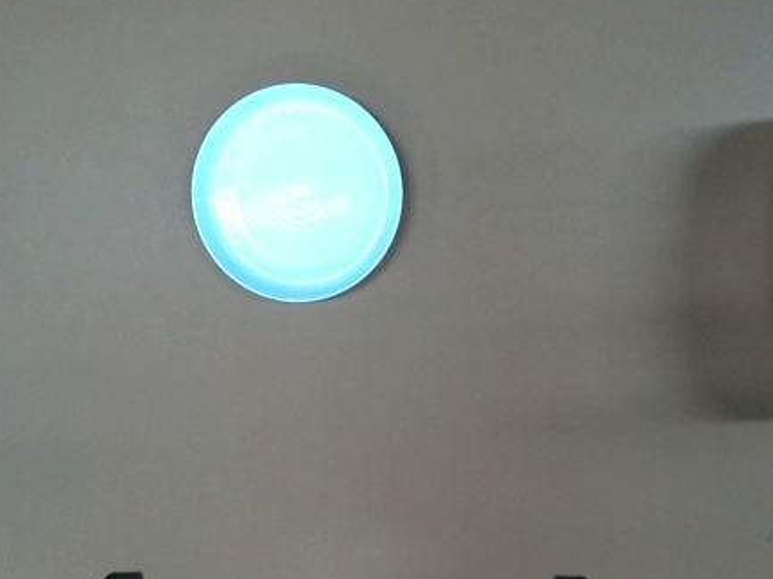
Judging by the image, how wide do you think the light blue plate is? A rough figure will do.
183mm or so.
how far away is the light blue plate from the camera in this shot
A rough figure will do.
602mm.
